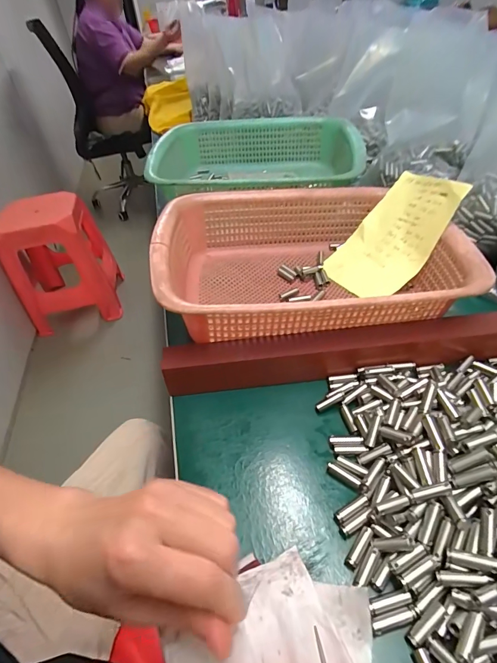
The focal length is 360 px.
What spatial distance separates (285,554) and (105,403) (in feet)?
5.43

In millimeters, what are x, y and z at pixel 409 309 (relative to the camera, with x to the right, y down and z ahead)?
(139, -19, 310)

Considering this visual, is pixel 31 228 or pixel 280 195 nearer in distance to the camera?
pixel 280 195

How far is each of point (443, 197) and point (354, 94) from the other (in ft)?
0.98

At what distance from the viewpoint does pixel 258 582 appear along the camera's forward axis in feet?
0.69

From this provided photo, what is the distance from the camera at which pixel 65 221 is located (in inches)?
53.59

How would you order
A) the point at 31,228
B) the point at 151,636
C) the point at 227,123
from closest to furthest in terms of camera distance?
1. the point at 151,636
2. the point at 227,123
3. the point at 31,228

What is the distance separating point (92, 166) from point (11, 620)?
7.570 feet

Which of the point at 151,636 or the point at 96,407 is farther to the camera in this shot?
the point at 96,407

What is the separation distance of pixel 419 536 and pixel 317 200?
0.36 meters

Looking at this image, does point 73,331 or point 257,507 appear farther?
point 73,331

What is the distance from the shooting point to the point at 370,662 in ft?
0.61

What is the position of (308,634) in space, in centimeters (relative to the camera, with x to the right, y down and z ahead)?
(3.3, 16.5, 19.5)

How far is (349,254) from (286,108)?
12.92 inches

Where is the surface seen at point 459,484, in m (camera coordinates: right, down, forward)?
(0.134, 0.097, 0.228)

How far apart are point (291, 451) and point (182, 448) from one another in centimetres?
8.5

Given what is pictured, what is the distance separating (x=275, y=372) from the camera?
0.32 metres

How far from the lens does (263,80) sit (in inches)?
26.98

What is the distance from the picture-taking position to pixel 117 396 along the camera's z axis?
171.3 centimetres

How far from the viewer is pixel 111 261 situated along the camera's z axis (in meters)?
1.75

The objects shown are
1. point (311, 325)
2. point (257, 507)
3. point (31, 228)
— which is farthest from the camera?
point (31, 228)

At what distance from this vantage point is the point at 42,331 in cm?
153.7

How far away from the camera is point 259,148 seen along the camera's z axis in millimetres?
627
